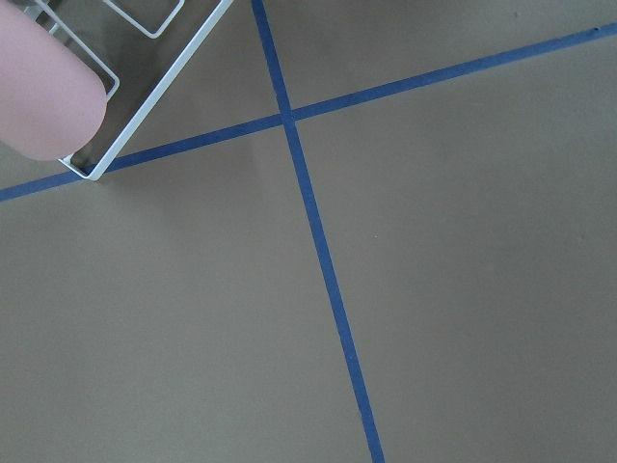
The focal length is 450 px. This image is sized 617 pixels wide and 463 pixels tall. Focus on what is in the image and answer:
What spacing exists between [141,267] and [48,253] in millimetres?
88

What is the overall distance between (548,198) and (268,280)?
258mm

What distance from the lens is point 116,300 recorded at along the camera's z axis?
1.351 ft

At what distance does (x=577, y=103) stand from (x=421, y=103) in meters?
0.137

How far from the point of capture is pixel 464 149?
1.307 feet

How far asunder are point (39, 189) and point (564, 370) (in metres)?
0.502

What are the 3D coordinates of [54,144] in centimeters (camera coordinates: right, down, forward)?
(-18.7, -6.6, 32.8)

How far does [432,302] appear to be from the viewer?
1.306 feet

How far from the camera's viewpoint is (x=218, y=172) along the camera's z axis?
1.342 ft

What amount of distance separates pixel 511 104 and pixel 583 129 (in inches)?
2.63

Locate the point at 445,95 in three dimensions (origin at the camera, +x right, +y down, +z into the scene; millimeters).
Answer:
(122, -123, 400)

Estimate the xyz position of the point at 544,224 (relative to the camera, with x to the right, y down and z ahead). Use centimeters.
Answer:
(20.7, -0.9, 39.5)

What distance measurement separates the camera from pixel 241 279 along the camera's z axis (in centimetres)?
40.7

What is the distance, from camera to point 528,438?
39.3cm

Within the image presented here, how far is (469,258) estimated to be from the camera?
397mm

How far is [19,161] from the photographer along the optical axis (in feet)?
1.372

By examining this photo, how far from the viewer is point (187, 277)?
16.10 inches

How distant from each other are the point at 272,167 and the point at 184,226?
0.317 feet
